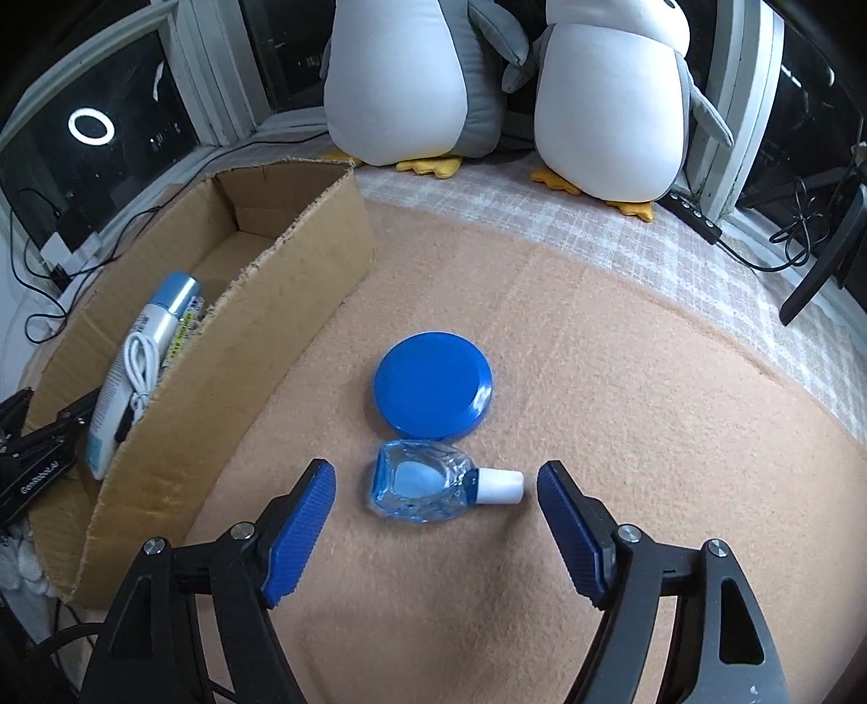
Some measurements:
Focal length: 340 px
Q1. Claim one: the white cap at (498, 485) is bigger than the blue round lid. Claim two: the blue round lid is bigger than the white cap at (498, 485). Which claim is true, claim one or claim two?
a. claim two b. claim one
A1. a

Q2. If each were laid down on its own shelf, which would need the longer shelf, the blue round lid or the white cap at (498, 485)?
a. the blue round lid b. the white cap
A2. a

